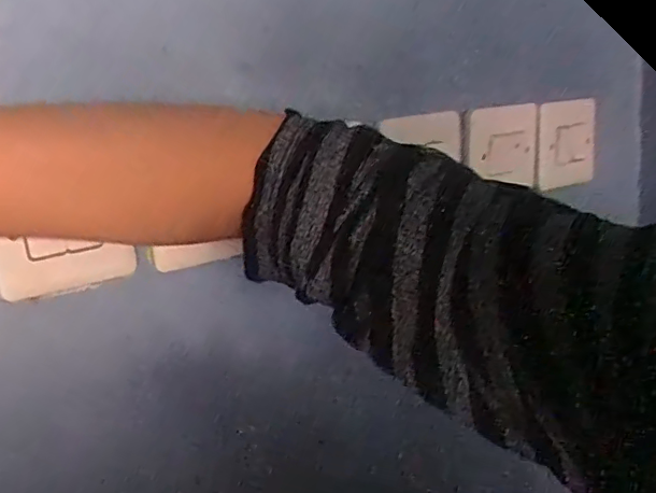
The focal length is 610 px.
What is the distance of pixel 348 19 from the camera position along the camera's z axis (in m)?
0.340

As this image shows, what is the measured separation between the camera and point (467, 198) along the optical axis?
0.274 m

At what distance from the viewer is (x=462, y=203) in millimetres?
272

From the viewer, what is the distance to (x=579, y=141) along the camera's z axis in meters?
0.593

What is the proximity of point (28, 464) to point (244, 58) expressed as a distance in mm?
300

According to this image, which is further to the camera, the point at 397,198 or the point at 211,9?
the point at 211,9

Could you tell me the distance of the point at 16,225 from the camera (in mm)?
268

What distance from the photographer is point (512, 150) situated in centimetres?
54.3

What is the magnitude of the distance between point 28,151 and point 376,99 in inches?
11.16

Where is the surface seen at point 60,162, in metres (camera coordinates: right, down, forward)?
(-0.115, -0.036, 0.263)

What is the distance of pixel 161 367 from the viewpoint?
41.0cm

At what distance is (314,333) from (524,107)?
0.938 feet

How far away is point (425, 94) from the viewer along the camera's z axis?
0.485m

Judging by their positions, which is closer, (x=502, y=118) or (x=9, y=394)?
(x=9, y=394)

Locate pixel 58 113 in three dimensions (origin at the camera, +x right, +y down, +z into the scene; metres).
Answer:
(-0.120, -0.059, 0.273)

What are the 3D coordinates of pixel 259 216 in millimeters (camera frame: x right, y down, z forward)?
(-33, -14, 293)

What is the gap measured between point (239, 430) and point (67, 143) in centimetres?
23.4

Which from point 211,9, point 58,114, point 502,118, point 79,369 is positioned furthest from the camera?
point 502,118

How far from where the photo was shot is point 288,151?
0.956 ft

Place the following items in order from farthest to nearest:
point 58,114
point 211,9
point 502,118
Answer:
1. point 502,118
2. point 211,9
3. point 58,114

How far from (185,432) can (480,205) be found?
0.264m

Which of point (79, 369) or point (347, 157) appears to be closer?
point (347, 157)
